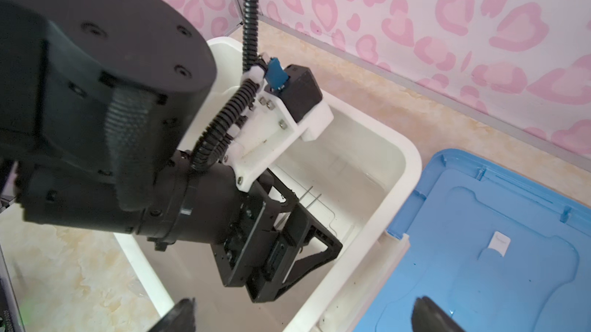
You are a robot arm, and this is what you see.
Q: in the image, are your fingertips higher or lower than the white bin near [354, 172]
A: Lower.
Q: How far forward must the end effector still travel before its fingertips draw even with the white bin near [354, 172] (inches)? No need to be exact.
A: 8 inches.
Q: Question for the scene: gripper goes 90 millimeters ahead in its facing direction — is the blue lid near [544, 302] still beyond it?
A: Yes.
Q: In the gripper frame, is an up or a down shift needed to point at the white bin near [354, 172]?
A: Down.
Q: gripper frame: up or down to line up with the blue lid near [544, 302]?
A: Down.
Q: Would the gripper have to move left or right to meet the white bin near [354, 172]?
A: Right.
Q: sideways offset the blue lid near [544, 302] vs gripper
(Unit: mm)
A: 284 millimeters to the right.
